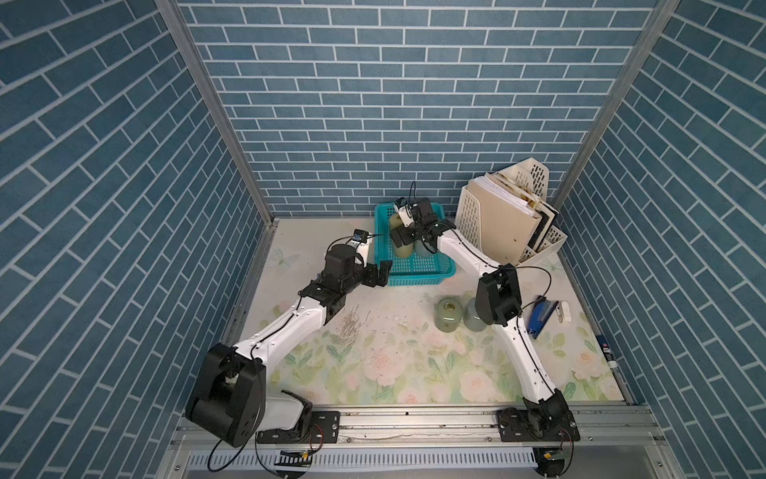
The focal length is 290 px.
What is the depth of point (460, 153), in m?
1.047
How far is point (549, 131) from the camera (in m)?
0.982
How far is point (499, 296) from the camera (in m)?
0.683
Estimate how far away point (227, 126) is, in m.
0.933
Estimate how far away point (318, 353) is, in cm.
88.2
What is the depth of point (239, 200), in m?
1.063
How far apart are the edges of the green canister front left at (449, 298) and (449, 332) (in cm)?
11.3
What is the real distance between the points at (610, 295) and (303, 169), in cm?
112.6
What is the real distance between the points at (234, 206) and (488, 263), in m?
0.878
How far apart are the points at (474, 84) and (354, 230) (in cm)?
56.1
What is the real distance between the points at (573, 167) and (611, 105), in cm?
22.4
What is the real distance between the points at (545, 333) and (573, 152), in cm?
64.3
